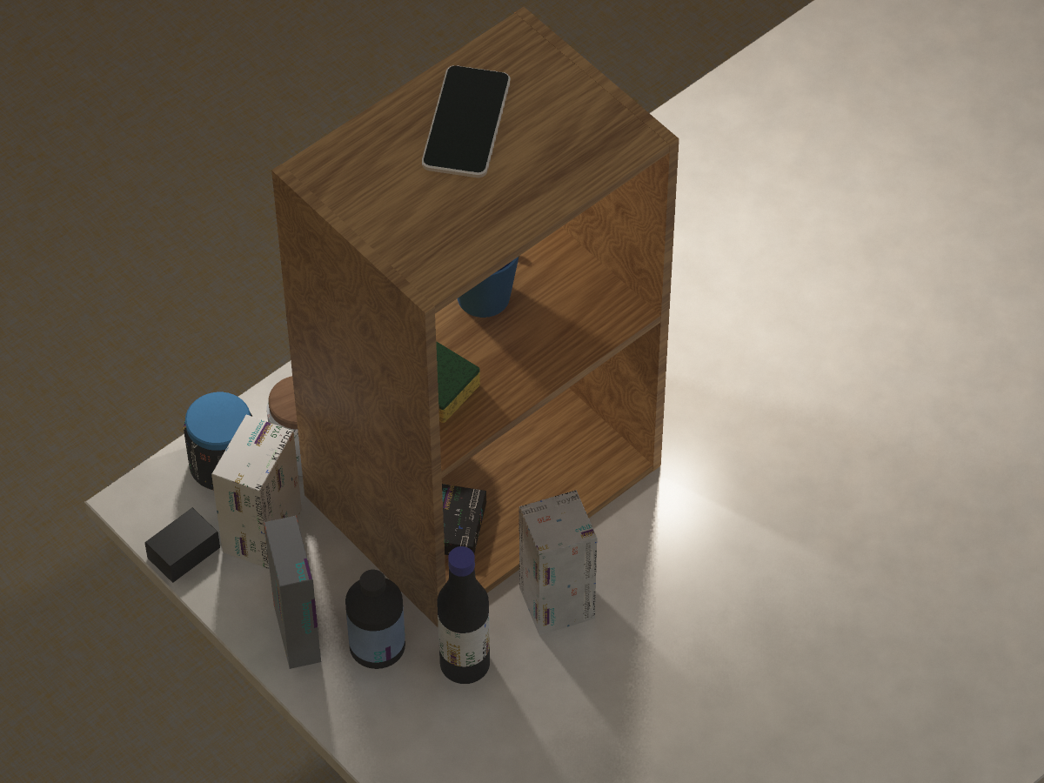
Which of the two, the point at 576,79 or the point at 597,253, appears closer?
the point at 576,79

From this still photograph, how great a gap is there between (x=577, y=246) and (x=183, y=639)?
1.133m

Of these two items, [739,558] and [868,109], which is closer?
[739,558]

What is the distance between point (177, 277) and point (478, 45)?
1.541m

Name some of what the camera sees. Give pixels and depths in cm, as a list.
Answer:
- box [292,592]: 378.5 cm

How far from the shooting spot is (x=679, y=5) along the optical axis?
17.834ft

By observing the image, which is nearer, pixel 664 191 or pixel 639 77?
pixel 664 191

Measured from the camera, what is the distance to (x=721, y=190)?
4.348m

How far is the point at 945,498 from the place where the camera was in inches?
159.84

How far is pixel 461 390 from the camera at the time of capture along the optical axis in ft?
12.221

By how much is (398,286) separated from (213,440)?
0.607 meters

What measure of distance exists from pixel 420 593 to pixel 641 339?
0.404 m

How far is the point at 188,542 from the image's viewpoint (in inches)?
156.72

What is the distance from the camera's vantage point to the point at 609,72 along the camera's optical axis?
5.350 metres

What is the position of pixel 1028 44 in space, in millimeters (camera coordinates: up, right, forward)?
(476, 695, 4497)

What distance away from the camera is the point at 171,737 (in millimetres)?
4625

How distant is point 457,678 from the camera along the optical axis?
389.7 centimetres

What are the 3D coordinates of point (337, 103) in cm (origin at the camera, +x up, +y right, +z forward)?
(46.6, -29.8, 531.2)
